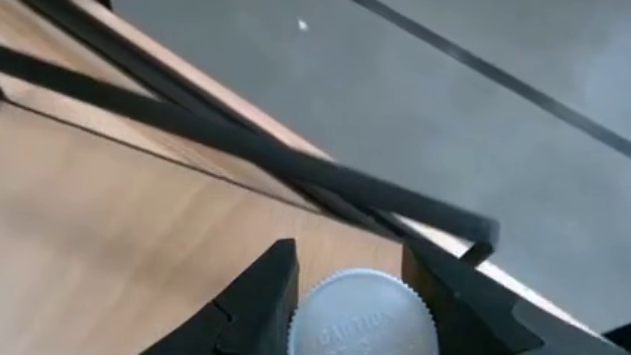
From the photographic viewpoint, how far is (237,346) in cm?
6.1

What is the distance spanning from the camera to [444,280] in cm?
8.2

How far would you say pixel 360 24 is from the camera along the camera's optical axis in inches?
73.34

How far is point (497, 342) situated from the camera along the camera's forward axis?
0.205 feet

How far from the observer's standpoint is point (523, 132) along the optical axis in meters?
1.667

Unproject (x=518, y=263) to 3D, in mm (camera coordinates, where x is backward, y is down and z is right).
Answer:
(-1374, 242, 570)

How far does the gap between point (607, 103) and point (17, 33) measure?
1946 mm

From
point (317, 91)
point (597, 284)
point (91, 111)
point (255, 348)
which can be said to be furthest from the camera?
point (317, 91)

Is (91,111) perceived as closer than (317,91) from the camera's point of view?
Yes

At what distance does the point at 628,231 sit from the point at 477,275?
1701 mm

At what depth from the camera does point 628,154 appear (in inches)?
66.23

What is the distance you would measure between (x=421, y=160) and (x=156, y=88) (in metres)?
1.232

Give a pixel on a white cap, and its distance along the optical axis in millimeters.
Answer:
(363,352), 80 millimeters

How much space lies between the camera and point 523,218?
1469 millimetres

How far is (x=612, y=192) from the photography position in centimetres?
157.6

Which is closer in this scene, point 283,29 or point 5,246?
point 5,246

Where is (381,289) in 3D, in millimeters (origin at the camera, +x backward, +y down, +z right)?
(-85, 19, 11)

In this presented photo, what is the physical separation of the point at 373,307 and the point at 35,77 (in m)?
0.148
